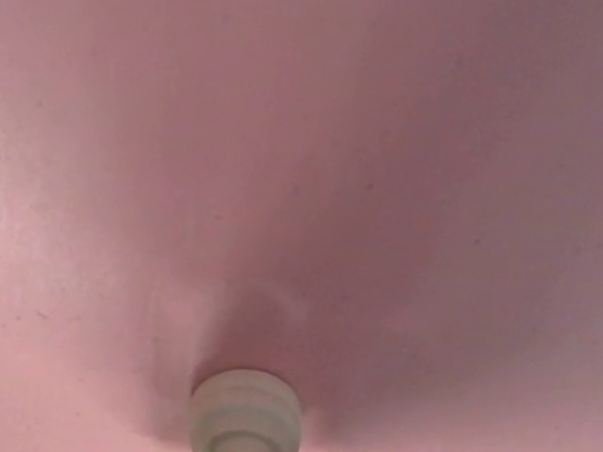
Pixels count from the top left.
Point (488, 59) is at a depth of 0.076 m.
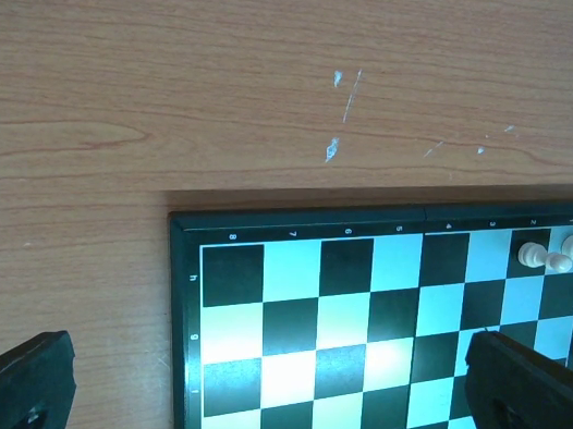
Point (561, 172) is at a depth of 0.294 m.
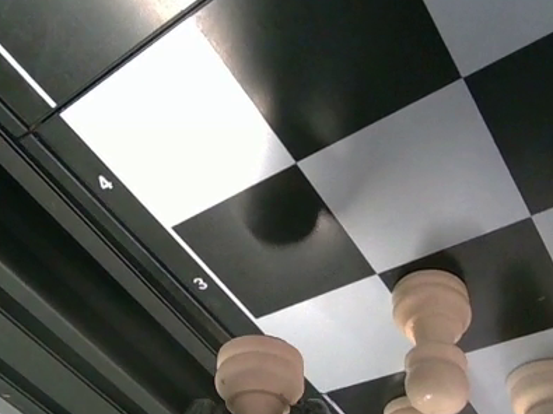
Point (129, 56) is at a depth of 0.094 m.
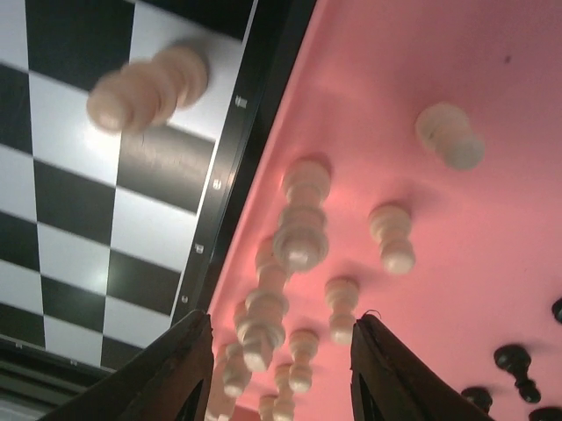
Point (320, 290) is at a depth of 0.163 m.
